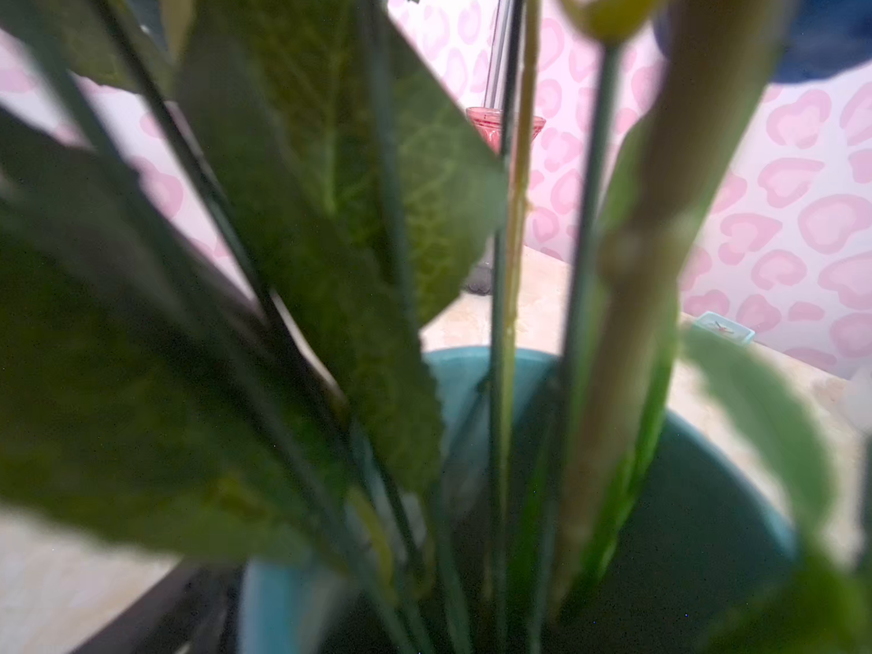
### In this image, how far are the gripper's fingertips from the blue vase located at (705,542)? Answer in a sentence.
It measures 5.5cm.

